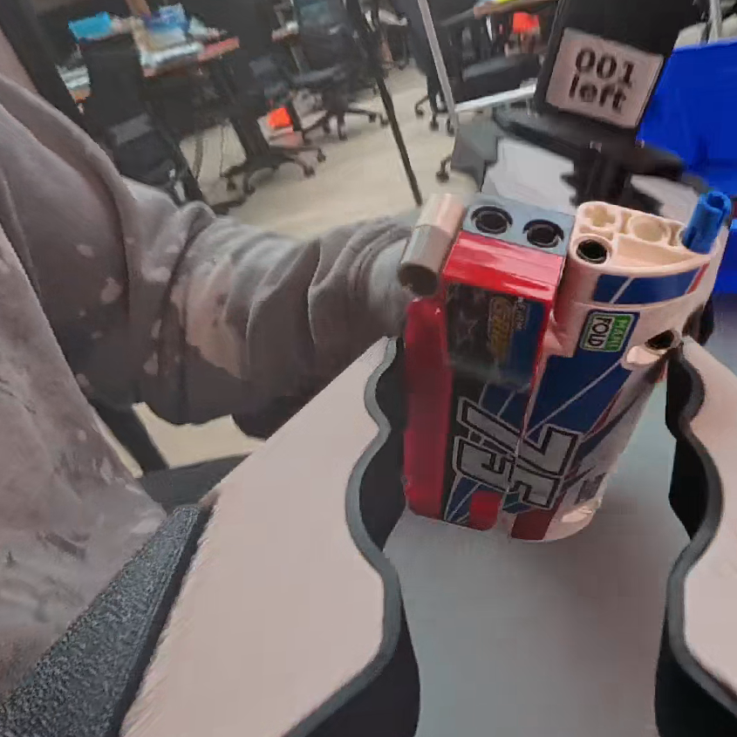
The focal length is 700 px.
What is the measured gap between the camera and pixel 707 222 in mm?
97

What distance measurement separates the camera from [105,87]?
3.44 metres

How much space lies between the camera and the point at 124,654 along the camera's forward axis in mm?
78

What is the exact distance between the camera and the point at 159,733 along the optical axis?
0.07 m

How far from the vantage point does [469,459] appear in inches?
5.39

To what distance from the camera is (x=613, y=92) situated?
0.26 metres
